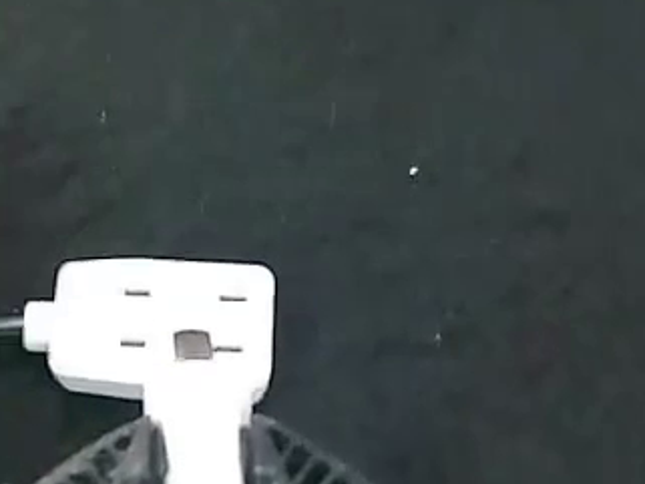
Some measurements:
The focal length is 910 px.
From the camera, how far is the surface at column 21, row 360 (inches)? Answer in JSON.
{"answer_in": 8.3}

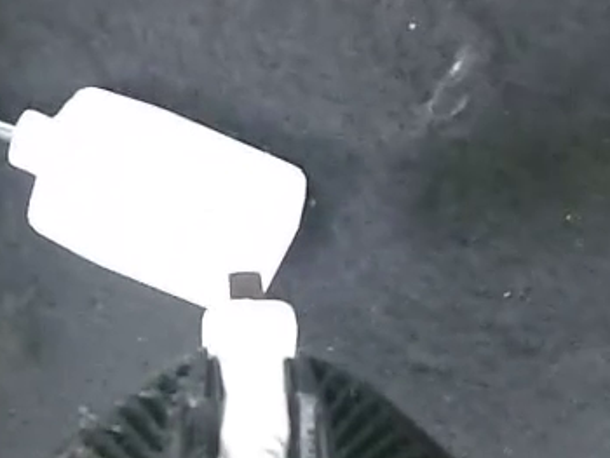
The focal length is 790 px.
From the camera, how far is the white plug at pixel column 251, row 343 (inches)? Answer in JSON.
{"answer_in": 5.2}

